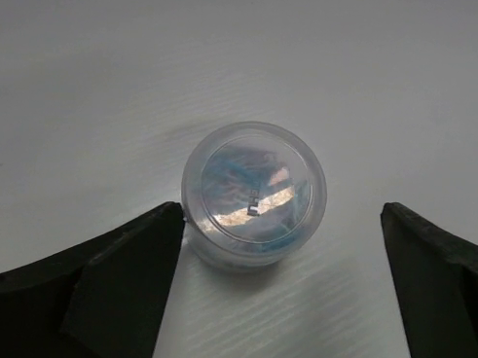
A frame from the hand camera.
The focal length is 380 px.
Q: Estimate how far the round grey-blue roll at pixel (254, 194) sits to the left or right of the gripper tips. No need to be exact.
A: Left by 11 mm
